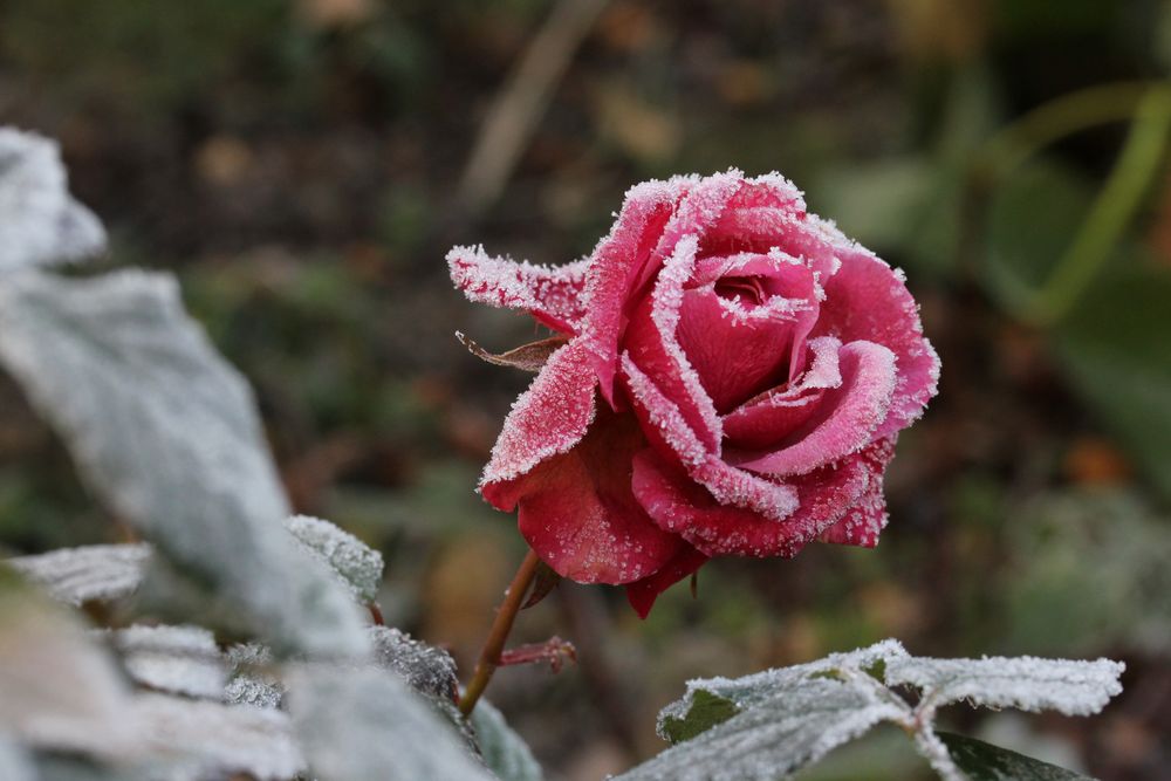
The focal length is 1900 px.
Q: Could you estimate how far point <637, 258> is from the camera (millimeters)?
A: 278 mm or so.
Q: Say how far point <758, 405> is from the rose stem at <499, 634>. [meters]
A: approx 0.061 m
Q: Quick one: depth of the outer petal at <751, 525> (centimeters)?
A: 27.0 cm.
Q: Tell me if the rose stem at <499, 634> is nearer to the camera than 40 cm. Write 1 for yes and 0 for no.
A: 1
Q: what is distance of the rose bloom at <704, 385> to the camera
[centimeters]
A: 27.7 cm, roughly.
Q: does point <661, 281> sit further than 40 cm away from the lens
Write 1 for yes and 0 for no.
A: 0
